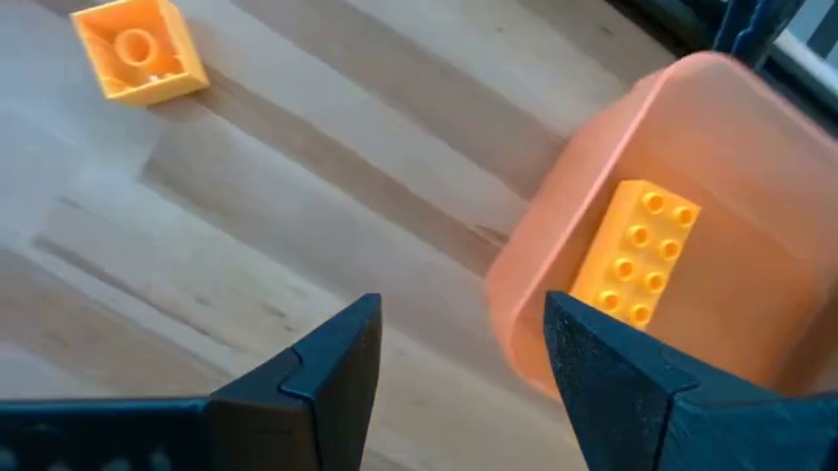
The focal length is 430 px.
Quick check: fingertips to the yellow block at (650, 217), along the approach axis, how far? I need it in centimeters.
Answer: About 8.4 centimeters.
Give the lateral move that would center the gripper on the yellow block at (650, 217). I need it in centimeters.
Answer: 8.9 centimeters to the right.
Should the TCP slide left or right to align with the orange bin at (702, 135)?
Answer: Right.
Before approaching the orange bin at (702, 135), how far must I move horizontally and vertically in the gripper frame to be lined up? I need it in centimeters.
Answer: 10.9 centimeters to the right and 3.2 centimeters up.
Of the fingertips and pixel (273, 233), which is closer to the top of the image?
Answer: Pixel (273, 233).
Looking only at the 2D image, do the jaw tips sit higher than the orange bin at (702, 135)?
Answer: No.
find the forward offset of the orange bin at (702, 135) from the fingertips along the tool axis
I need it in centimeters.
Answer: About 9.2 centimeters.
